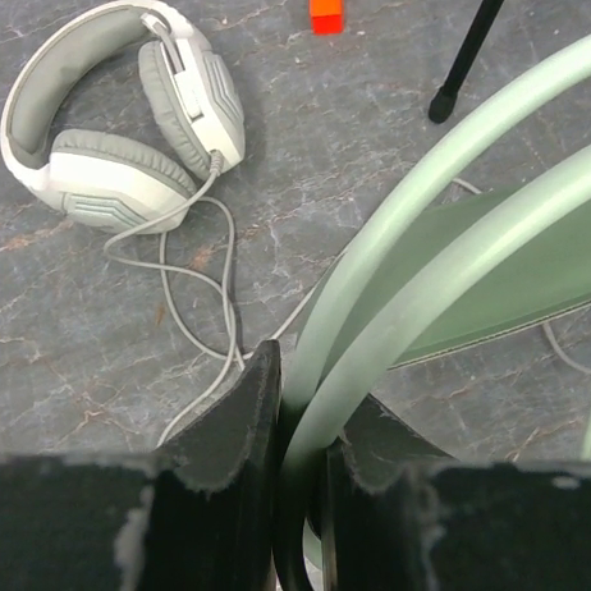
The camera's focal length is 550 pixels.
To slide the white-grey headphones toward the centre of the photo, which side of it should I push, left or right? Return JSON.

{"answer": "left"}

Where should a robot be, right or left of the white-grey headphones, to pull it away from the side edge of the picture it's nearest? Return JSON.

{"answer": "right"}

